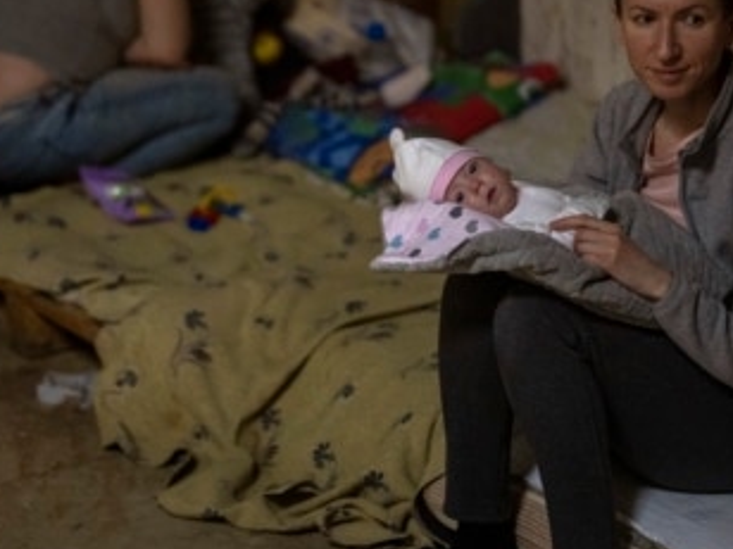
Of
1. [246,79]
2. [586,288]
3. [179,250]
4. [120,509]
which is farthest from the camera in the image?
[246,79]

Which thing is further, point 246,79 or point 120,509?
point 246,79

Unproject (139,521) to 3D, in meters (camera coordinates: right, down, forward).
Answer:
(-0.42, 0.45, 4.06)

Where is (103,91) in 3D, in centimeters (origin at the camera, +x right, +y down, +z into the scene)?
(-66, -46, 556)

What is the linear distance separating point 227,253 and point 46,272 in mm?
452

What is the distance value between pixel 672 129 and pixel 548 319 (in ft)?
1.33

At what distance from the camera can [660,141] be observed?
3489mm

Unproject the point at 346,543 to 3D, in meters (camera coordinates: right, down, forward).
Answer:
(-0.04, 0.47, 3.88)

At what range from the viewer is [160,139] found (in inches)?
223

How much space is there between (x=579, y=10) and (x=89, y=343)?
1.69 meters

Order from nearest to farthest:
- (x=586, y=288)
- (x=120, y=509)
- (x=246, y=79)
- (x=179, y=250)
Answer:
(x=586, y=288), (x=120, y=509), (x=179, y=250), (x=246, y=79)

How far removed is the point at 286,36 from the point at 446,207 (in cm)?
306

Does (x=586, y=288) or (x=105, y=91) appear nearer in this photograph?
(x=586, y=288)

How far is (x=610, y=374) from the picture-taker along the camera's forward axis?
332cm

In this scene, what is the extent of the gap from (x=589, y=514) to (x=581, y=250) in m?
0.40

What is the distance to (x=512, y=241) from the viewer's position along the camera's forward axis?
3.22 meters

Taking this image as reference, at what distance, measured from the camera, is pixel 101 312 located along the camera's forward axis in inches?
184

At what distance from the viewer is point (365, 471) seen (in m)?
3.92

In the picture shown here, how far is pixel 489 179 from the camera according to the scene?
337 cm

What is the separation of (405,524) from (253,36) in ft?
8.78

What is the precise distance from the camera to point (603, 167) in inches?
140

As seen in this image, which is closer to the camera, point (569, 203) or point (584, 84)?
point (569, 203)

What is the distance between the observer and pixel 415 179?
3.43 m
